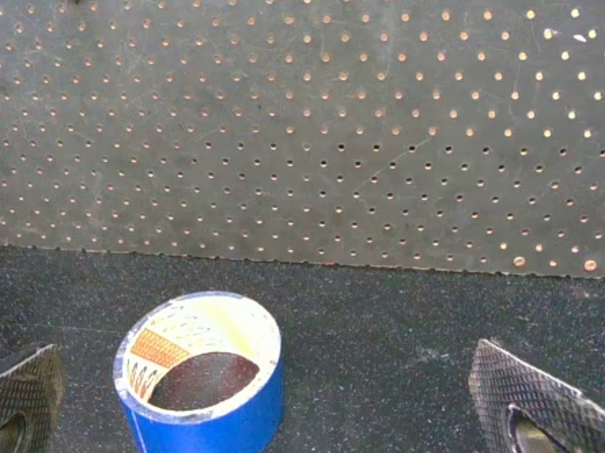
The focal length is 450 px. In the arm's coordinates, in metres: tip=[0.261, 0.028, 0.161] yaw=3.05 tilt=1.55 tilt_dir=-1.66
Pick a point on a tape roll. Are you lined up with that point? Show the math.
Tape roll: at (207, 324)
Where the gripper would land, going straight down: below the image
Gap right in the image ≈ -0.045 m
Gap up in the image ≈ 0.137 m
Image right, in the arm's axes = (cos(yaw), sin(yaw)) = (cos(3.05), sin(3.05)) = (-0.996, 0.091)
Image up, in the arm's axes = (-sin(yaw), cos(yaw)) = (-0.091, -0.996)
Move = gap right · image right + gap up · image up = -0.045 · (-0.996, 0.091) + 0.137 · (-0.091, -0.996) = (0.032, -0.141) m
New position = tip + move = (0.261, 0.028) + (0.032, -0.141) = (0.293, -0.113) m
Distance to move = √(0.032² + (-0.141)²) = 0.145 m
Lined up (within 0.02 m)? 0.145 ≥ 0.02, so no
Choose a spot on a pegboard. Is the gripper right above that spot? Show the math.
Pegboard: at (430, 114)
Where the gripper would land, going straight down: below the image
Gap right in the image ≈ 0.111 m
Gap up in the image ≈ 0.237 m
Image right, in the arm's axes = (cos(yaw), sin(yaw)) = (cos(3.05), sin(3.05)) = (-0.996, 0.091)
Image up, in the arm's axes = (-sin(yaw), cos(yaw)) = (-0.091, -0.996)
Move = gap right · image right + gap up · image up = 0.111 · (-0.996, 0.091) + 0.237 · (-0.091, -0.996) = (-0.132, -0.226) m
New position = tip + move = (0.261, 0.028) + (-0.132, -0.226) = (0.129, -0.198) m
Distance to move = √((-0.132)² + (-0.226)²) = 0.262 m
Lined up (within 0.02 m)? 0.262 ≥ 0.02, so no
